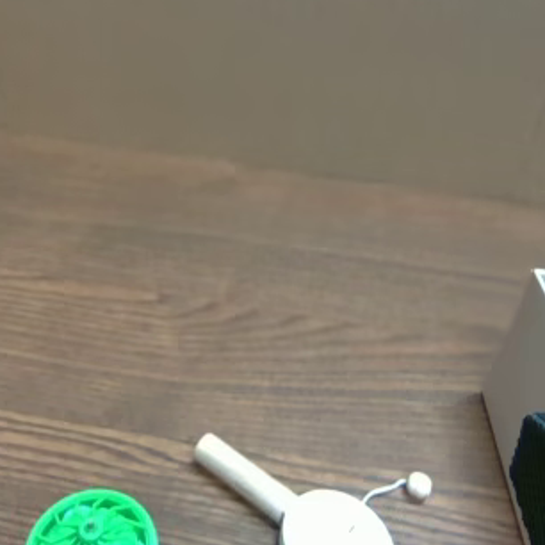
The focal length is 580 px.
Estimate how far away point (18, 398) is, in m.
0.314
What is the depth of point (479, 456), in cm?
31.3
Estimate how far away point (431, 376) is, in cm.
36.4
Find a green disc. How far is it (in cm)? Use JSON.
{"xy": [98, 519], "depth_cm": 23.4}
